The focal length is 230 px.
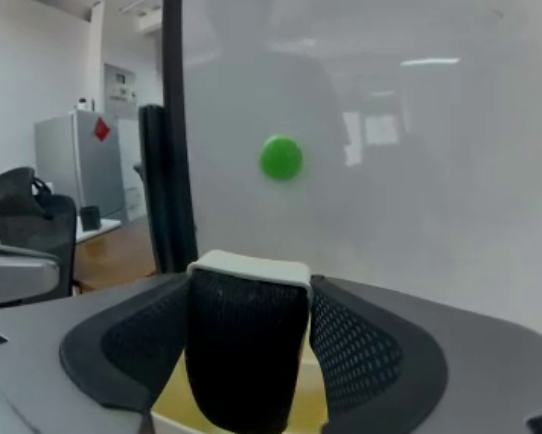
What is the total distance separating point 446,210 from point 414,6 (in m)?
0.155

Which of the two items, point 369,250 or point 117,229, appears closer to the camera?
point 369,250

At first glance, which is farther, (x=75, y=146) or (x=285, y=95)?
(x=75, y=146)

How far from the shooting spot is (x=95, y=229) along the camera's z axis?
45.08 inches

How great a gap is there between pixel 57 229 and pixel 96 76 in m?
2.415

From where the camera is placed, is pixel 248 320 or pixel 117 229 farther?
pixel 117 229

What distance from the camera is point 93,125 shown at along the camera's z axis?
1.587 m

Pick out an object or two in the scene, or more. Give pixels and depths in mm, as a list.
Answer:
- black eraser (248, 358): 95 mm

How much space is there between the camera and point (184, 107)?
167 millimetres

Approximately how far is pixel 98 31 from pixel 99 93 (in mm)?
836

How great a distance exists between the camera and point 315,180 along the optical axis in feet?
0.543

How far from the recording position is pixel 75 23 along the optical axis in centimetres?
152.2

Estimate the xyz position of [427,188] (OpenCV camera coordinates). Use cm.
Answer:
(11.4, -1.6, 15.2)

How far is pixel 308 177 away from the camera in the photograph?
166 mm

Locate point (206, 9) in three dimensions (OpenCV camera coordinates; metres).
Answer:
(-0.054, -0.172, 0.139)

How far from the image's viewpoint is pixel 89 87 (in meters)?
1.944

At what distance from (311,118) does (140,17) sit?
12.298ft

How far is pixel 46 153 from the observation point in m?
1.502
